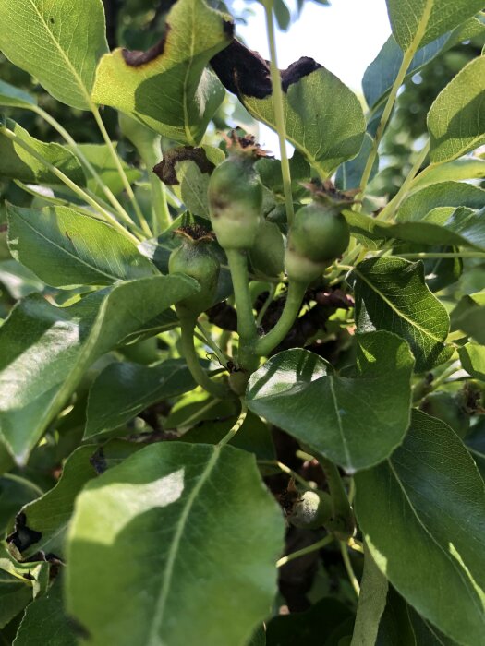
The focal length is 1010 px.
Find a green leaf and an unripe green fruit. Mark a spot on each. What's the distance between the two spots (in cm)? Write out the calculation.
Green leaf: at (340, 400), depth ≈ 20.6 cm
Unripe green fruit: at (236, 202), depth ≈ 21.1 cm
Offset across the image ≈ 4.6 cm
Depth offset = 21.1 - 20.6 = 0.5 cm
Total distance = √(offset across the image² + depth offset²) = √(4.6² + 0.5²) = 4.6 cm
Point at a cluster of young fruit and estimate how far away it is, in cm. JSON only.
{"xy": [256, 231], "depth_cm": 21.7}
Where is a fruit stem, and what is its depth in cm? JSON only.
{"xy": [243, 306], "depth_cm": 22.5}
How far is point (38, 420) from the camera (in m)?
0.186
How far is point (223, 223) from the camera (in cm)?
21.4
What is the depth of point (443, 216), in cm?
24.6
